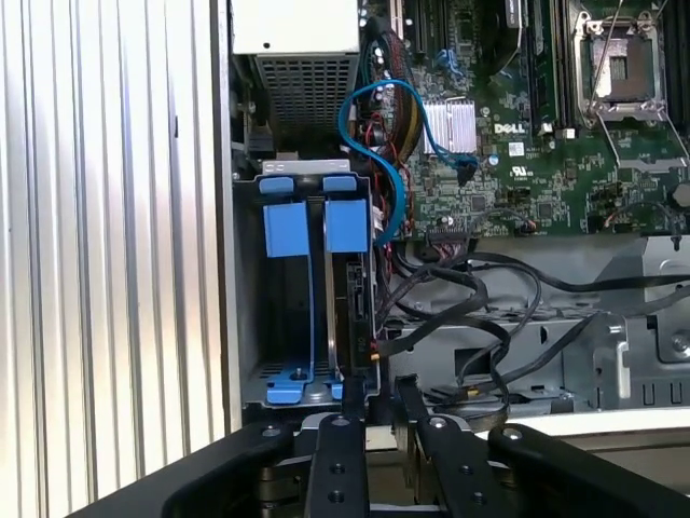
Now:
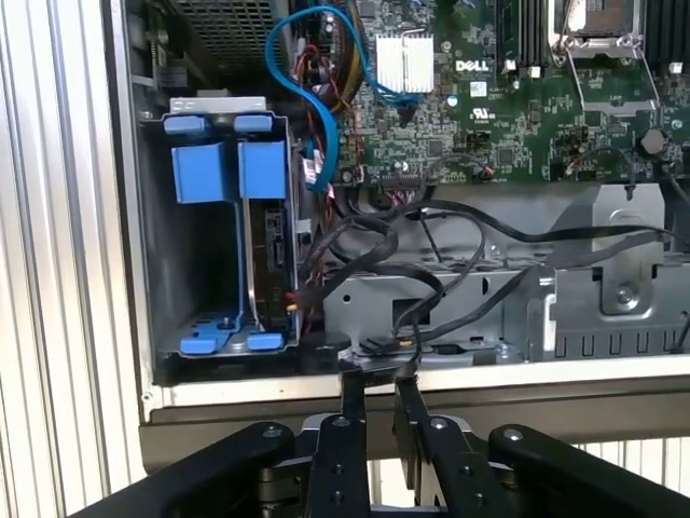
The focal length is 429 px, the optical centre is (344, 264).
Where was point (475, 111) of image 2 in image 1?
[515, 169]
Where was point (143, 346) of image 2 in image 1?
[234, 397]
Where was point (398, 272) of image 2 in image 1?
[464, 322]
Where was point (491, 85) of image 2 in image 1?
[527, 146]
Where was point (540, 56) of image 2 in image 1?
[572, 119]
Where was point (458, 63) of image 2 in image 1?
[497, 126]
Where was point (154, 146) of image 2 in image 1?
[242, 204]
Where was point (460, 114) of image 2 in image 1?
[501, 172]
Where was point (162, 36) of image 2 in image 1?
[251, 106]
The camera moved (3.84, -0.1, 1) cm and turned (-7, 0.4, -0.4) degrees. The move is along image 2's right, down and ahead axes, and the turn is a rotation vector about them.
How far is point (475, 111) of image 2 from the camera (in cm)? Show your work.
In image 1: (515, 169)
Lens distortion: small
Without the rotation = (515, 169) rotated by (7, -0.4, 0.4) degrees = (518, 114)
Parallax in x = 518 - 475 = 43 px
Pixels from centre = 518 - 344 = 174 px
Depth = (focal length * move right - pixels from centre * move ahead) / parallax = (429 * 3.84 - 174 * 1) / 43 = (1647.36 - 174) / 43 = 1473.36 / 43 = 34.3 cm
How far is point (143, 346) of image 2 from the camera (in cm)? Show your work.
In image 1: (234, 397)
Lens distortion: small
Without the rotation = (234, 397) rotated by (7, -0.4, 0.4) degrees = (233, 341)
Parallax in x = 233 - 143 = 90 px
Pixels from centre = 233 - 344 = -111 px
Depth = (focal length * move right - pixels from centre * move ahead) / parallax = (429 * 3.84 - (-111) * 1) / 90 = (1647.36 - (-111)) / 90 = 1758.36 / 90 = 19.5 cm
